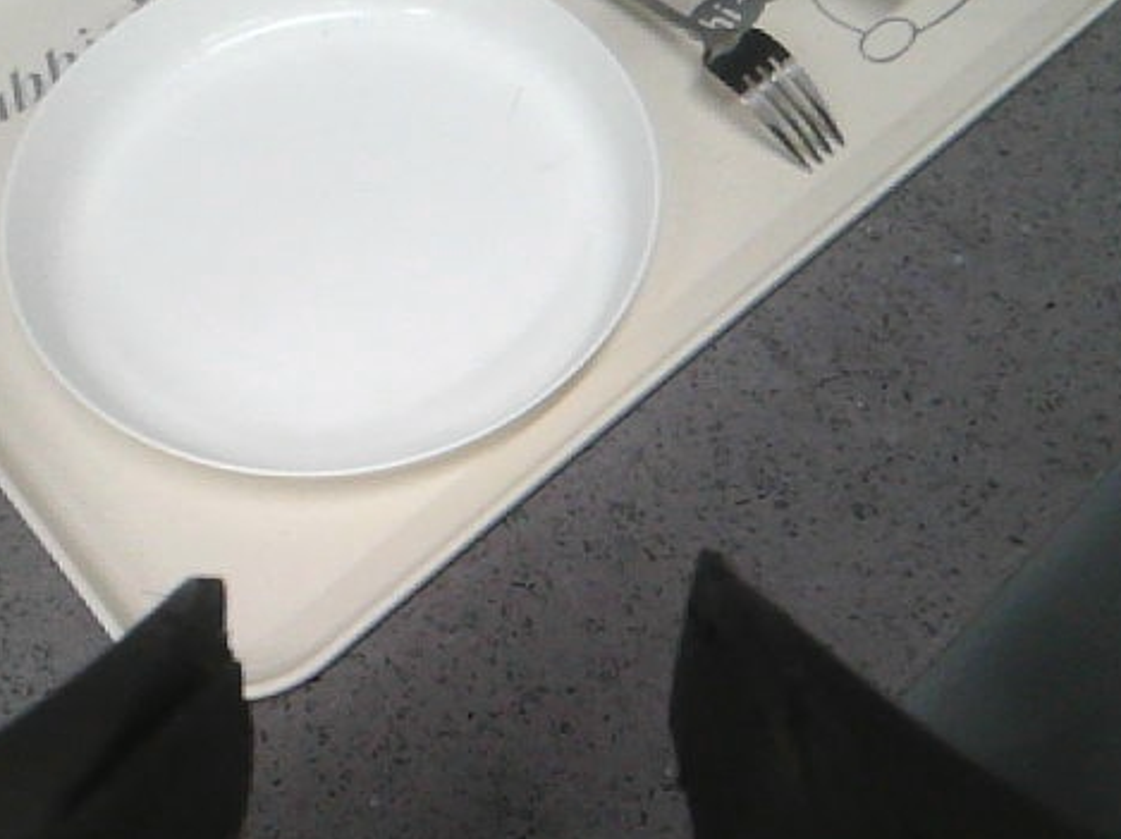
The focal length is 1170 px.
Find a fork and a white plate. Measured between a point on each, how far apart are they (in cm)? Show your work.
Fork: at (746, 58), depth ≈ 34.8 cm
White plate: at (333, 209), depth ≈ 34.7 cm
Gap across the image ≈ 13.0 cm
Depth gap = 34.8 − 34.7 = 0.1 cm
Straight-line distance = √(gap across the image² + depth gap²) = √(13.0² + 0.1²) = 13.0 cm
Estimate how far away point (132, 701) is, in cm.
8.8
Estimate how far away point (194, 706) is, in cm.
9.7
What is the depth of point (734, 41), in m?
0.35
